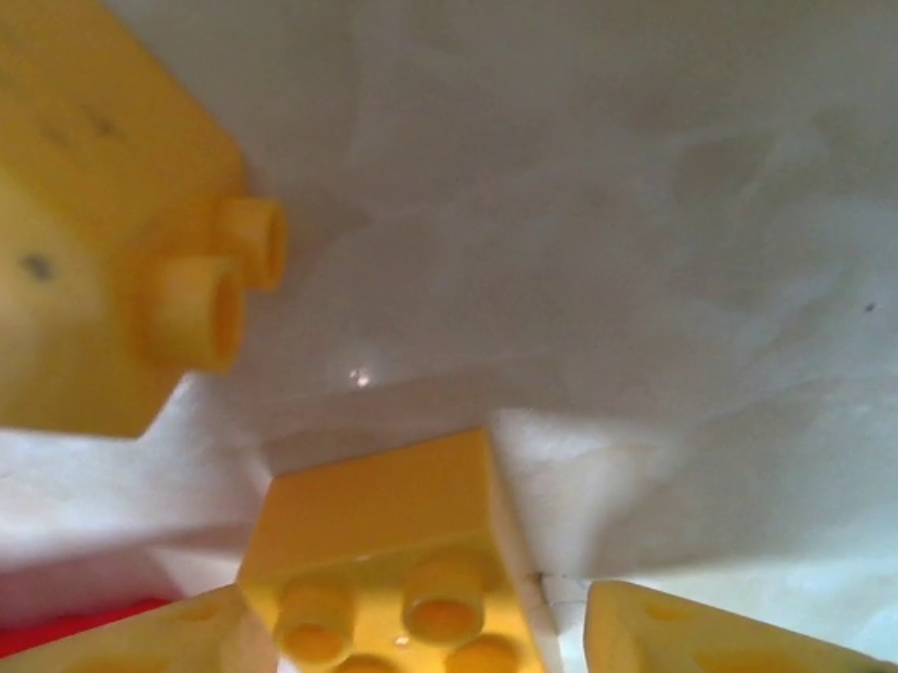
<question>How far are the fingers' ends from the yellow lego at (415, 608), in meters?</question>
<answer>It's 0.024 meters.</answer>
